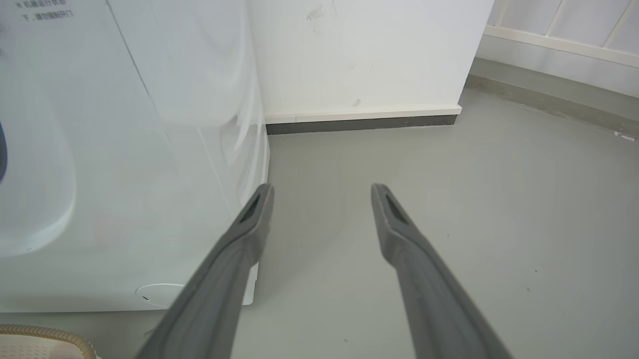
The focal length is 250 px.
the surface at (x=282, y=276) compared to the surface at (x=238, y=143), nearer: The surface at (x=238, y=143).
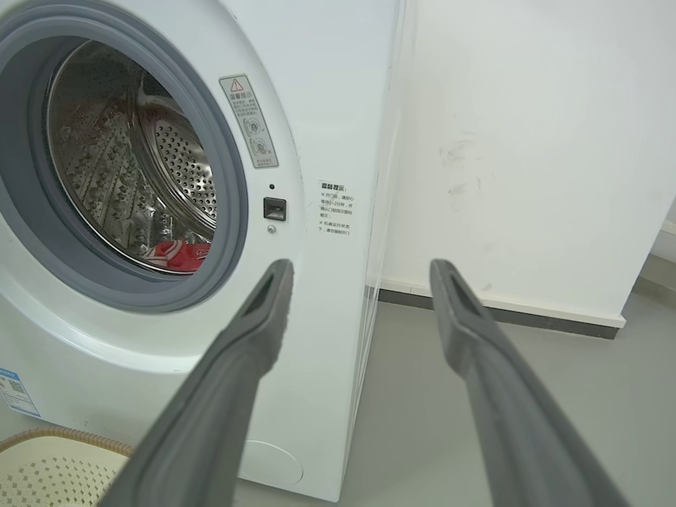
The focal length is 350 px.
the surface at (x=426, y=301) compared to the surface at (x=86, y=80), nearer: The surface at (x=86, y=80).
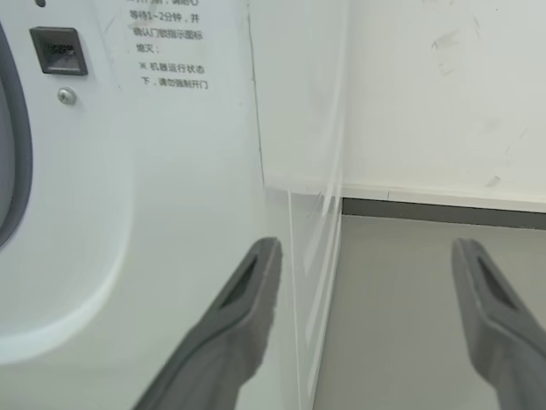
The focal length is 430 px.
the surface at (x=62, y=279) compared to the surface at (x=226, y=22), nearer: The surface at (x=226, y=22).
